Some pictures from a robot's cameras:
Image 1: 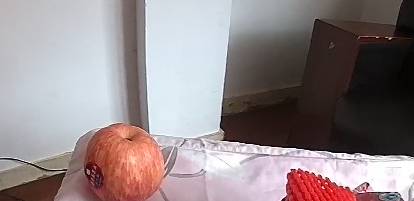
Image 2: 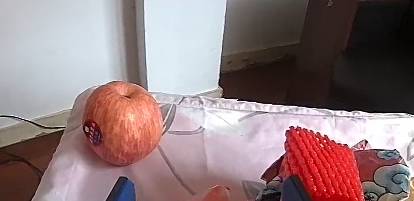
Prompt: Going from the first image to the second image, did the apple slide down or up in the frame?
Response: up

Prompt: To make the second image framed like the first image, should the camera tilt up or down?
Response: up

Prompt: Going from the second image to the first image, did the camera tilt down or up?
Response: up

